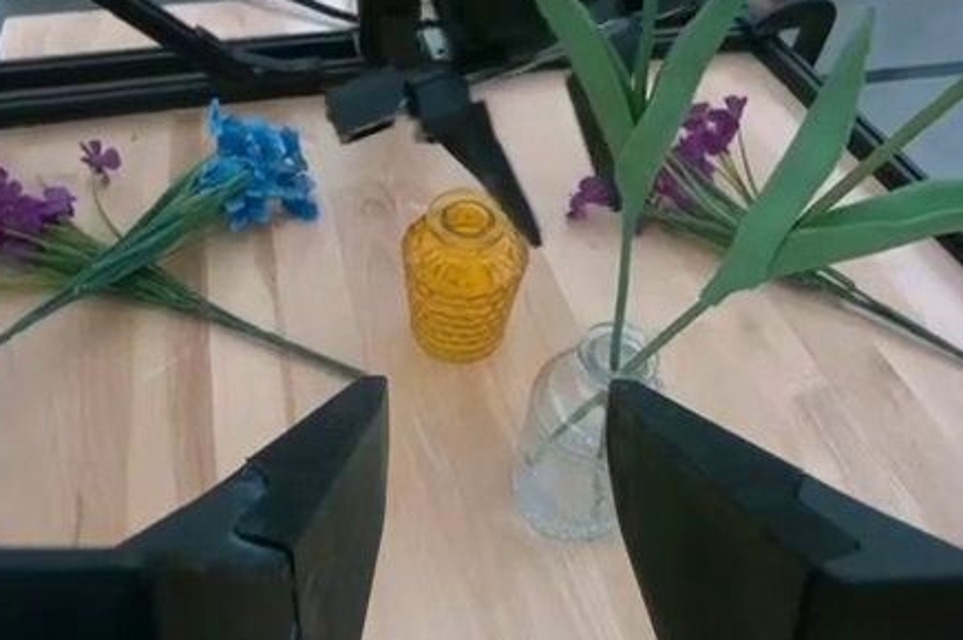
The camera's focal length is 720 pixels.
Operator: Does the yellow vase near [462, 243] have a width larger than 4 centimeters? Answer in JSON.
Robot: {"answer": true}
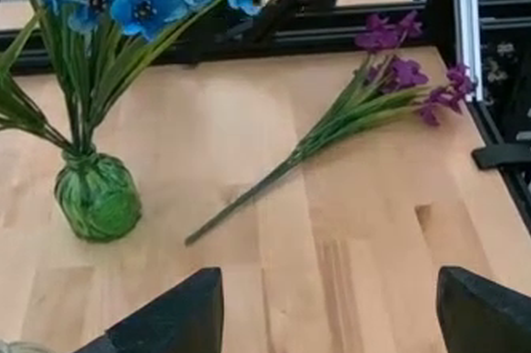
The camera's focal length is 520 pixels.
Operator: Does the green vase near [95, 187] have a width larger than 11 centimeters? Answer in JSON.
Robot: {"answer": false}
